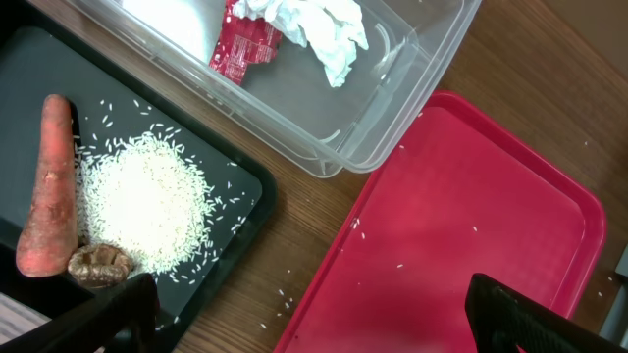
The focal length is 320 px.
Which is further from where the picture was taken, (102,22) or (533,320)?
(102,22)

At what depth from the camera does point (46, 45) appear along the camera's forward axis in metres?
0.270

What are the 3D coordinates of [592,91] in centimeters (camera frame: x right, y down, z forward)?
(35.1, -10.9, 39.9)

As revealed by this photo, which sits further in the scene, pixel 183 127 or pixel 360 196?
pixel 360 196

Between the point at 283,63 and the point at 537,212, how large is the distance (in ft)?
1.116

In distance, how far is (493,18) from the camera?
368mm

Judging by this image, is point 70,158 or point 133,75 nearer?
point 70,158

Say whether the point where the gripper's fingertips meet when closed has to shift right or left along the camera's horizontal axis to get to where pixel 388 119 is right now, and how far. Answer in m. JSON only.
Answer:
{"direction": "right", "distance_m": 0.060}

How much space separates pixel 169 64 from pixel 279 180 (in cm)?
14.6

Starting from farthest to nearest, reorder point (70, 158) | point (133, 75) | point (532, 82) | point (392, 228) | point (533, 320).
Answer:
1. point (532, 82)
2. point (392, 228)
3. point (133, 75)
4. point (70, 158)
5. point (533, 320)

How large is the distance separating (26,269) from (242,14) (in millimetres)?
261

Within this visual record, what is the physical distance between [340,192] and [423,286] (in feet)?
0.456

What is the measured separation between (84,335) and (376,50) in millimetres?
329

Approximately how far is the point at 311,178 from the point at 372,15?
18.0cm

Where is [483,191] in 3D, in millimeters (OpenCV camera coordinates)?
(191, 16, 360)

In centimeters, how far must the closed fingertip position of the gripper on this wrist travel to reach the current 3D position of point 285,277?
23.1

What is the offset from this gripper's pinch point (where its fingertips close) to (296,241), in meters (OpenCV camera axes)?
(-0.017, 0.030, 0.222)

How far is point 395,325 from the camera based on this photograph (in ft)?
1.106

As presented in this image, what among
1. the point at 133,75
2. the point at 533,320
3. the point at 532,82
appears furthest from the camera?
the point at 532,82

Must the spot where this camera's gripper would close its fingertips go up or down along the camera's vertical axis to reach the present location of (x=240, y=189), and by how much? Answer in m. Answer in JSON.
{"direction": "up", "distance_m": 0.022}

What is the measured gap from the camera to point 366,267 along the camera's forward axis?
330 millimetres

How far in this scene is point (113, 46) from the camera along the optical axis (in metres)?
0.281

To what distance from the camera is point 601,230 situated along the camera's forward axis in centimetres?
38.2

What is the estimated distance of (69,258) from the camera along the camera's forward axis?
251 millimetres

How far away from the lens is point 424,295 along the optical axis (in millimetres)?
344

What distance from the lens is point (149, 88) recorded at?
28.3 cm

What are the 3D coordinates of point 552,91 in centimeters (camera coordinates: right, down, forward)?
(29.1, -10.5, 38.6)
